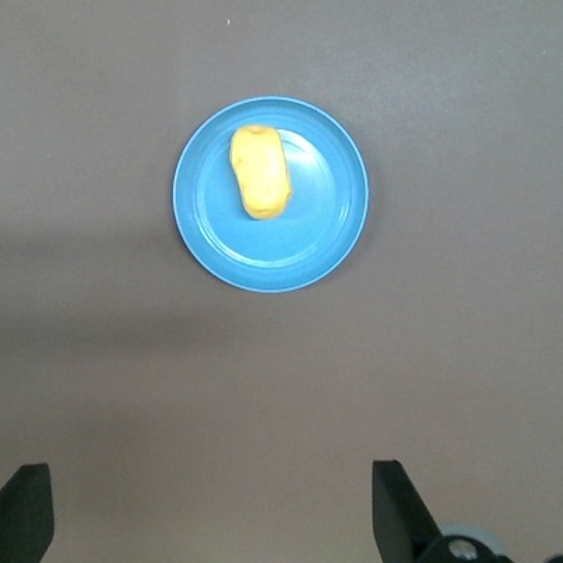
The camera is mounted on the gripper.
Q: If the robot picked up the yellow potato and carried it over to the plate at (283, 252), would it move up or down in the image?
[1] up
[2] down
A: [2] down
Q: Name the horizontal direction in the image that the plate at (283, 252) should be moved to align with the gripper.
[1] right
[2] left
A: [2] left
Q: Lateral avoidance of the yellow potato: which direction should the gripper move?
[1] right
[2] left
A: [2] left
